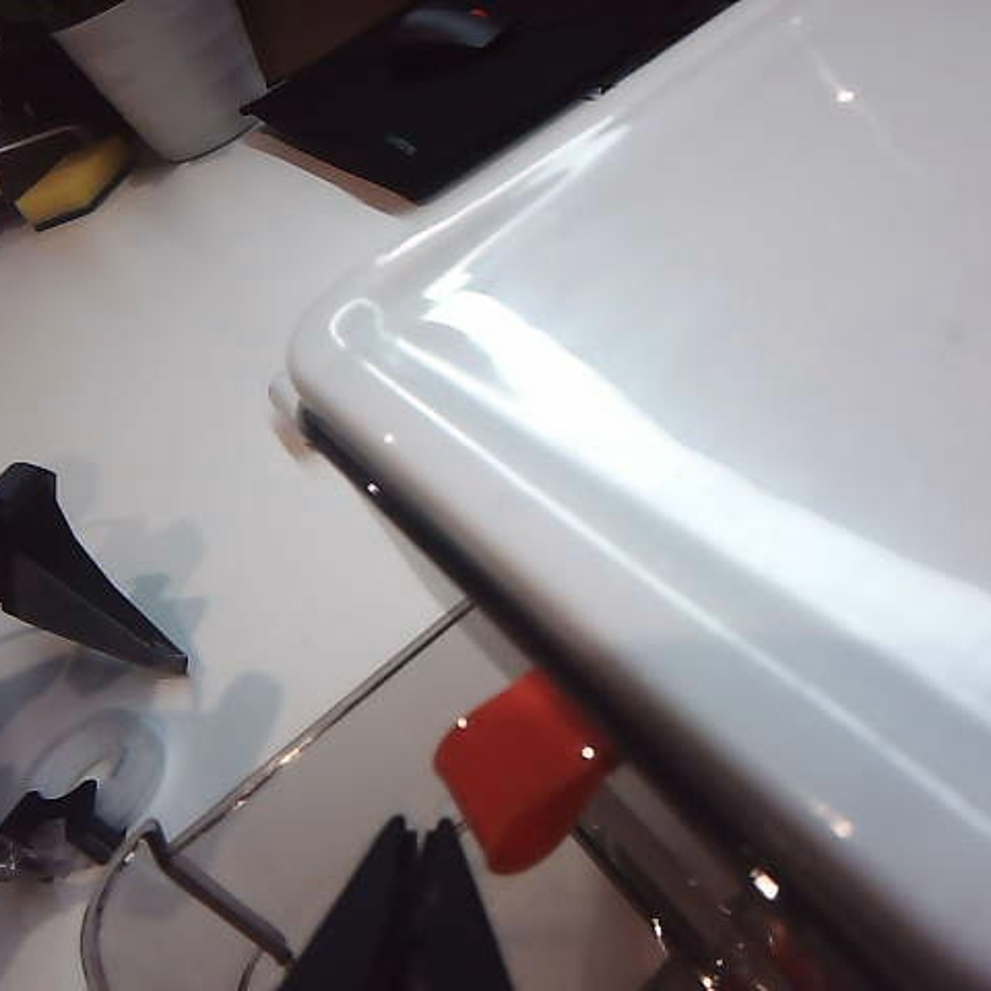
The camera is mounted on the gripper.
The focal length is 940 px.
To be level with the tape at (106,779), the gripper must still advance 146 millimetres.
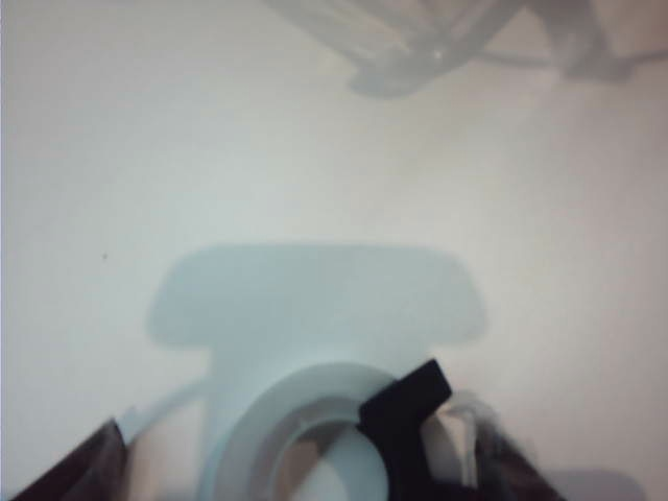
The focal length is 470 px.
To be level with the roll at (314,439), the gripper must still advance 8 millimetres.
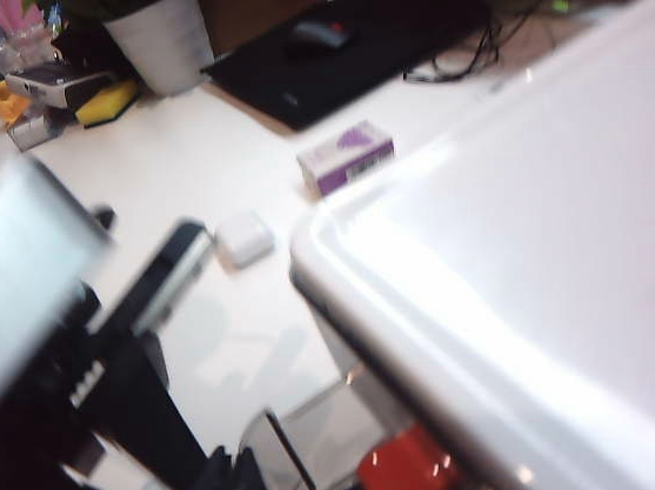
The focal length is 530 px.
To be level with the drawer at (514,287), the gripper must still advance 30 millimetres.
